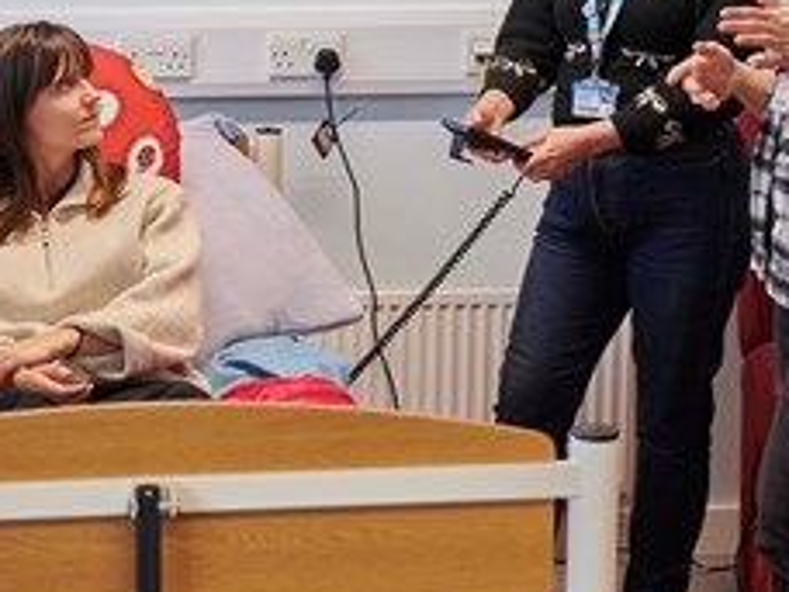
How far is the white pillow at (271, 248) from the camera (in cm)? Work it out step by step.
Endpoints: (210, 117), (252, 337)
Actual size ≈ 34.4 cm
Size in the image = √((252 − 210)² + (337 − 117)²) = 224 px
Focal length ≈ 1870 px
Distance = focal length × actual size / size in the image = 1870 × 34.4 / 224 = 287.2 cm
